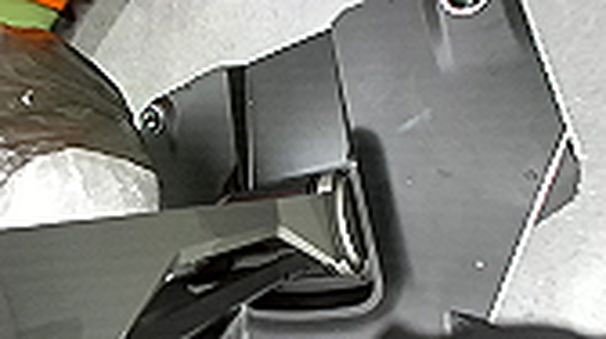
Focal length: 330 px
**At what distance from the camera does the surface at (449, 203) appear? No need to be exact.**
Roughly 37 centimetres.

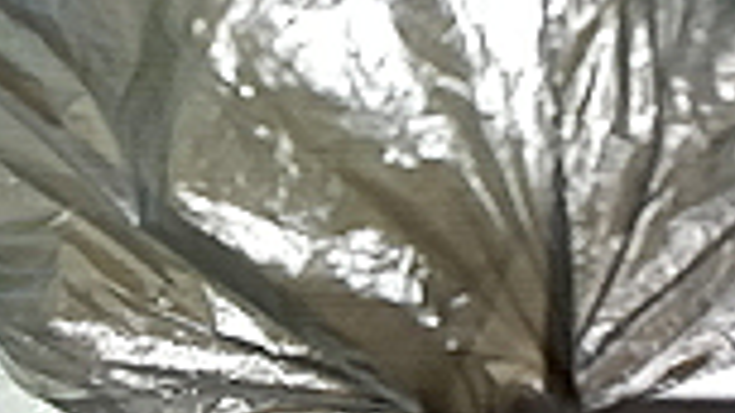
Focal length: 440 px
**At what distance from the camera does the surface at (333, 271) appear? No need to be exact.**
Roughly 14 centimetres.

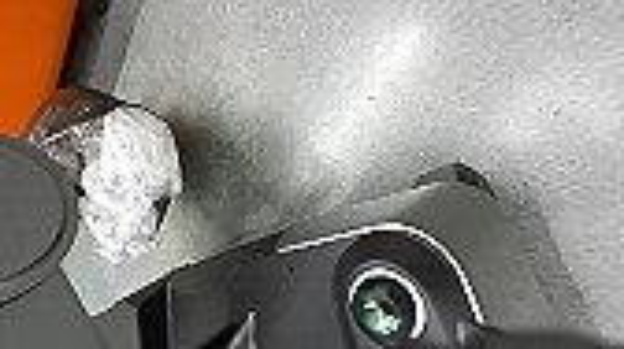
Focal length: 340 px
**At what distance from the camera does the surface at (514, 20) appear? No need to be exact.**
Roughly 41 centimetres.

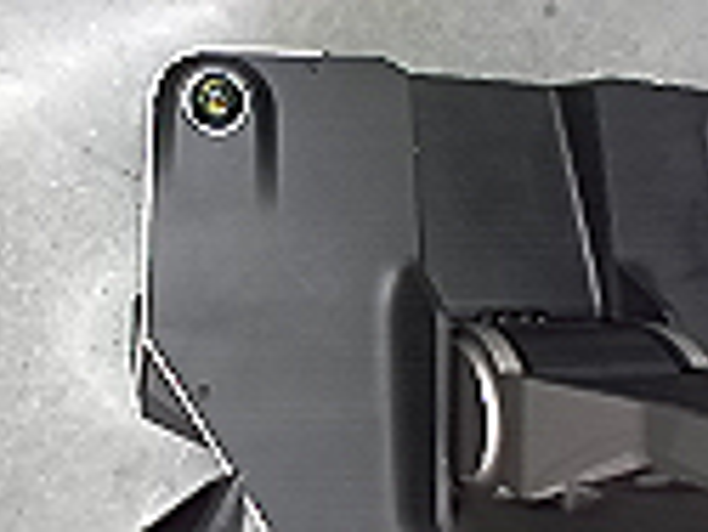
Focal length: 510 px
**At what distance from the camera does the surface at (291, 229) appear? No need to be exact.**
Roughly 42 centimetres.

